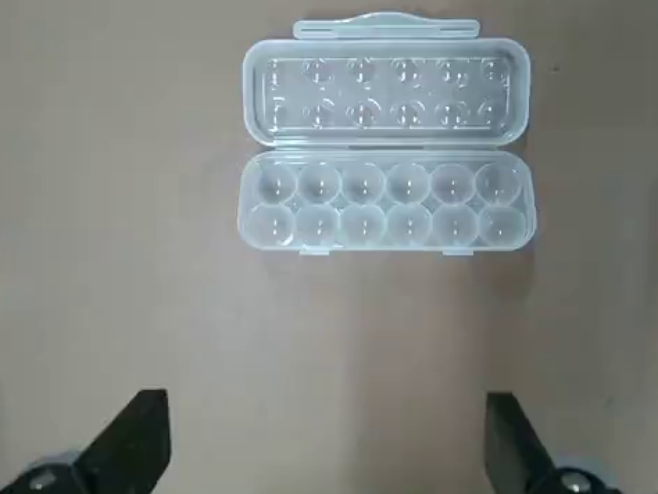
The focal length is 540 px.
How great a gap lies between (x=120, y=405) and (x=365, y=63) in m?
0.499

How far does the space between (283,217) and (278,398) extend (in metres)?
0.225

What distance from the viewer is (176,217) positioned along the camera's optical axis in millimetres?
623

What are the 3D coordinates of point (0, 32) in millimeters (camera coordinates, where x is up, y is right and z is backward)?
(236, -359, -598)

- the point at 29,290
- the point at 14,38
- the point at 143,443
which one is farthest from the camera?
the point at 29,290

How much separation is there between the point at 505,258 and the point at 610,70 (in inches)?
9.13

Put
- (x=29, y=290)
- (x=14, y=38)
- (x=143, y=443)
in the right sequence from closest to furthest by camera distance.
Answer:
(x=143, y=443) → (x=14, y=38) → (x=29, y=290)

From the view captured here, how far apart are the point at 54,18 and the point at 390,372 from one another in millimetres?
544

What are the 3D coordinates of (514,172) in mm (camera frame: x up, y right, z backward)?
(80, 198, -563)

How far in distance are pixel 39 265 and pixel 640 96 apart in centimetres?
70.6

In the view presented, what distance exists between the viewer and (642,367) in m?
0.605

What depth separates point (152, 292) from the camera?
0.643 metres

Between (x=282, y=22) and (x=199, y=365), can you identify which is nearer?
(x=282, y=22)

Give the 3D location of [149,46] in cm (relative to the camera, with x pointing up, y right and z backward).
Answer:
(21.9, -19.5, -58.8)

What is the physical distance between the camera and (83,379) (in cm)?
67.2

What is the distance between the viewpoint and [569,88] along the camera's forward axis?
1.835ft

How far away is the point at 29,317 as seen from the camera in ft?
2.174

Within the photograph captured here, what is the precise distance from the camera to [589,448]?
0.628m

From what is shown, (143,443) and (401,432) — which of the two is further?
(401,432)

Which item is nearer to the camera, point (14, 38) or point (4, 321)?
point (14, 38)

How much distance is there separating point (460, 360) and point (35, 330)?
0.506m

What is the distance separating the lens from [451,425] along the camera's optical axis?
2.091 ft

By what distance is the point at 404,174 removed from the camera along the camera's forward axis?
0.581 metres
